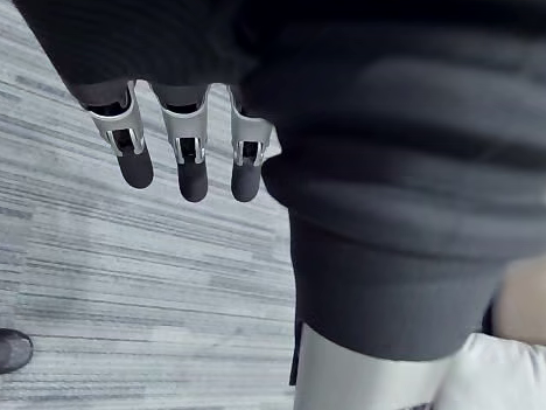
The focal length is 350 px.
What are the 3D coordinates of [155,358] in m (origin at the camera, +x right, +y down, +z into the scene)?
(-0.205, 0.267, 0.586)

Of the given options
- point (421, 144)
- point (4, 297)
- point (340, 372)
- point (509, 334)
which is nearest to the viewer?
point (421, 144)

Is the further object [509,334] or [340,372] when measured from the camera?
[509,334]

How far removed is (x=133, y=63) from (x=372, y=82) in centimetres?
5.5

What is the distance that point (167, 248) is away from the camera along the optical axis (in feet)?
2.053

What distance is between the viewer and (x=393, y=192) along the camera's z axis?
0.186ft

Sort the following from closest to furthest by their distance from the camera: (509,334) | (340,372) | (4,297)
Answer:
(340,372)
(4,297)
(509,334)

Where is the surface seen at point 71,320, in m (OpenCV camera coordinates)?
(-0.316, 0.181, 0.529)

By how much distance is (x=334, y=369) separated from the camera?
2.88 inches

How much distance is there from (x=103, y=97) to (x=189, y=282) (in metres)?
0.567

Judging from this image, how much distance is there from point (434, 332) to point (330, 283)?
21 millimetres

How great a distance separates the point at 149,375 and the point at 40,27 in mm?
622

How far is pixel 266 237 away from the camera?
0.747 m

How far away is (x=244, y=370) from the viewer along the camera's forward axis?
67.3 centimetres

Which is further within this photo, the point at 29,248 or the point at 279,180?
the point at 29,248

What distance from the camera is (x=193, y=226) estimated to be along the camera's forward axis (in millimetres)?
658

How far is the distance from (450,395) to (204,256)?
0.859 m

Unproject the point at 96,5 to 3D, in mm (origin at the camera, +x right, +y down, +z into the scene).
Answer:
(-32, -35, 66)

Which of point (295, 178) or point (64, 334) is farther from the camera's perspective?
point (64, 334)

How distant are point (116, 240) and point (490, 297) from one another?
0.599 metres

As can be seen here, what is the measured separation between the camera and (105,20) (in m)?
0.069

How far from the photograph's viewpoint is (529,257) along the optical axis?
6.2 cm

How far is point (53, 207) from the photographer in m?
0.543
